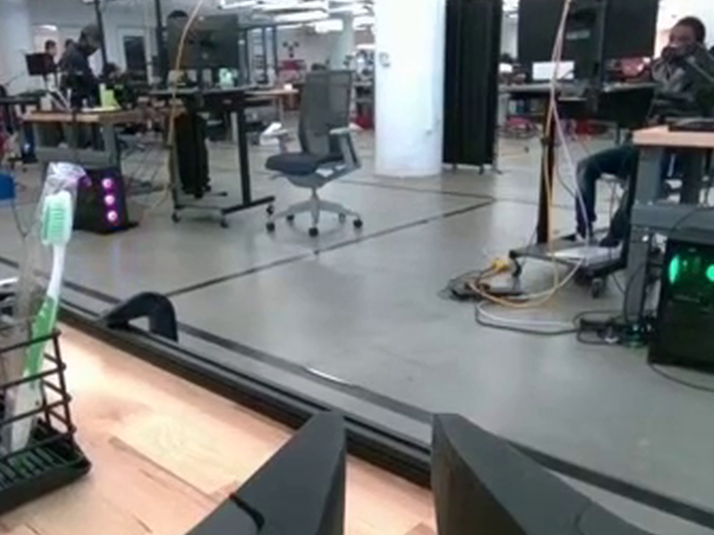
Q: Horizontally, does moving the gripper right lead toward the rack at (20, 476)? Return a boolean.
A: False
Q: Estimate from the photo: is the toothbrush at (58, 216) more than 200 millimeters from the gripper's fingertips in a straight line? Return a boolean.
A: True
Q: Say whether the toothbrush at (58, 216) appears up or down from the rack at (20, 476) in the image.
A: Up
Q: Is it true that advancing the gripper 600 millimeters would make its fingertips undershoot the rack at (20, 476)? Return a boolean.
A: False
